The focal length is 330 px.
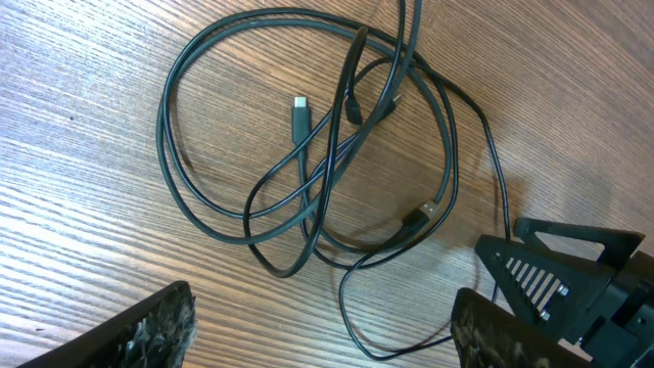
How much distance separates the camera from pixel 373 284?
0.888 feet

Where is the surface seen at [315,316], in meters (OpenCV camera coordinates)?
(-0.010, 0.105, 0.266)

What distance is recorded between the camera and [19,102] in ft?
0.597

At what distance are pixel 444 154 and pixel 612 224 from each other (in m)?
0.207

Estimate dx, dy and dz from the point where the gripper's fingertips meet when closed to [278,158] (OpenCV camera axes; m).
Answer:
(-0.032, -0.051, 0.130)

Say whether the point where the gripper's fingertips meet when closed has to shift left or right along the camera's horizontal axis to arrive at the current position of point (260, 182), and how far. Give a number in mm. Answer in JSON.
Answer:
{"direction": "left", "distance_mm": 45}

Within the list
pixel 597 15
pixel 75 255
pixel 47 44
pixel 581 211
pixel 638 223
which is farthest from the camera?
pixel 638 223

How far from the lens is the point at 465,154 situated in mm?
258

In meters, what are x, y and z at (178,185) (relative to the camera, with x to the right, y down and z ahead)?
(-0.097, 0.000, 0.214)

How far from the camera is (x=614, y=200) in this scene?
310 mm

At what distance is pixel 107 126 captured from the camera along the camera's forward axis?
0.640 ft

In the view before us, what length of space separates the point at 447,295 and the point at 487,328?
0.234 m

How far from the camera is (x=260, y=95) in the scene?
0.211m

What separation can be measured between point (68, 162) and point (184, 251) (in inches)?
3.44

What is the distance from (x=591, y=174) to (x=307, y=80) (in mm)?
269

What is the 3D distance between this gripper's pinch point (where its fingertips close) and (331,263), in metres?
0.161

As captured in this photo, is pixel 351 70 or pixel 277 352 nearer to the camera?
pixel 351 70

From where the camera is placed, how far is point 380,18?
21.6cm

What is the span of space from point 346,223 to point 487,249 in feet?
0.343

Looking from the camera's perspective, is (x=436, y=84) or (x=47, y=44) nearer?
(x=47, y=44)

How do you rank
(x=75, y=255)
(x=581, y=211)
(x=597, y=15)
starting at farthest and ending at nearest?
(x=581, y=211)
(x=597, y=15)
(x=75, y=255)

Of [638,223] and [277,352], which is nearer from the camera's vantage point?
[277,352]

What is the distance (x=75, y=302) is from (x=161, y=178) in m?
0.104

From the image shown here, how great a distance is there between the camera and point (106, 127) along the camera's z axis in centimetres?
19.5

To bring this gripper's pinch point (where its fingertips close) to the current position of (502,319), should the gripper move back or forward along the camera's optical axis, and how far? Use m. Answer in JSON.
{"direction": "back", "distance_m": 0.022}

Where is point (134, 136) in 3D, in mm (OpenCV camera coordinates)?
(-117, -29, 200)

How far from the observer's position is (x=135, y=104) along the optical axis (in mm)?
196
